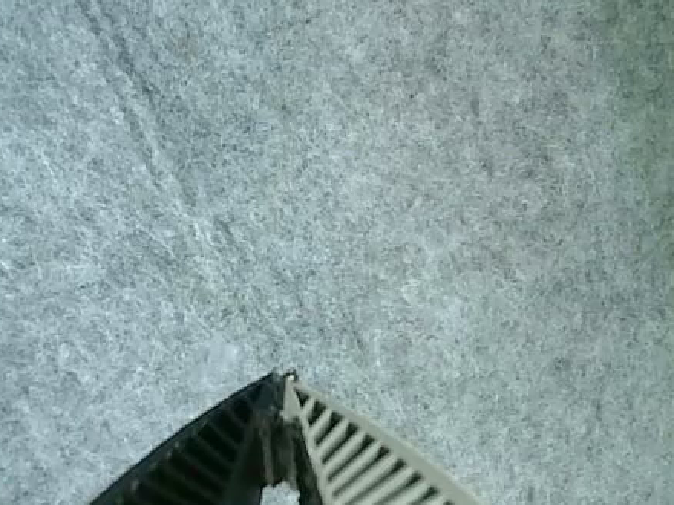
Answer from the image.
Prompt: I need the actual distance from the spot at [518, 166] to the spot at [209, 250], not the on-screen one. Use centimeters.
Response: approximately 10.0 cm

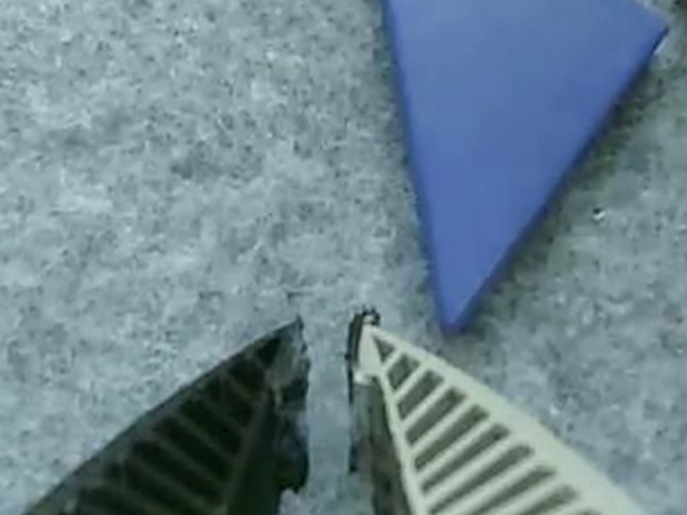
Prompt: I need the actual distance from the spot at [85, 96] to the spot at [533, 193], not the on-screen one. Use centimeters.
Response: approximately 6.1 cm

